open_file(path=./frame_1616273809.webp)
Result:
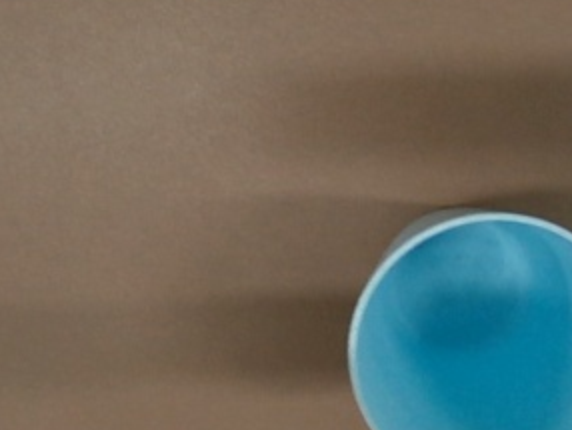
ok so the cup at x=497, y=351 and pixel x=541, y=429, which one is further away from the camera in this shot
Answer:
the cup at x=497, y=351
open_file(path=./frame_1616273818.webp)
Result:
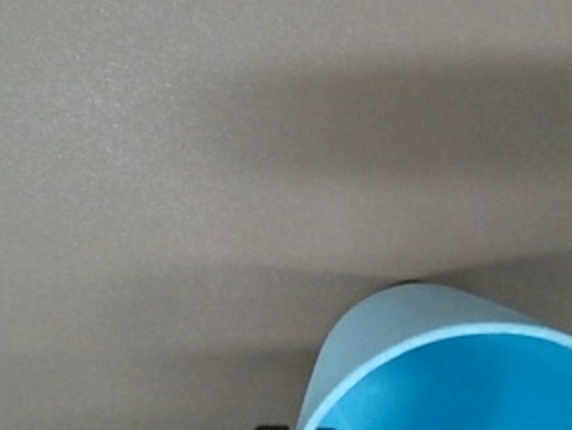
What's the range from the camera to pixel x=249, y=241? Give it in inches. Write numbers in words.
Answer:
nine inches
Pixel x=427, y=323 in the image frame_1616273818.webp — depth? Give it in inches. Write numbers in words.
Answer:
six inches
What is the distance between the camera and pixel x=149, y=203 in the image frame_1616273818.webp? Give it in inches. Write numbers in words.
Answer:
nine inches
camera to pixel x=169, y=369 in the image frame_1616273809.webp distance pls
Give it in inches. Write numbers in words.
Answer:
twelve inches
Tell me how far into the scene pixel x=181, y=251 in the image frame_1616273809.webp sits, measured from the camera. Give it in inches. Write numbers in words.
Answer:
eleven inches
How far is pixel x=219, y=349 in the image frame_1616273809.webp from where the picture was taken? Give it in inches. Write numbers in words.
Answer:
twelve inches
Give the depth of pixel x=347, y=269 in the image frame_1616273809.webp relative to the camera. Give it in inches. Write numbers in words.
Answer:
eleven inches
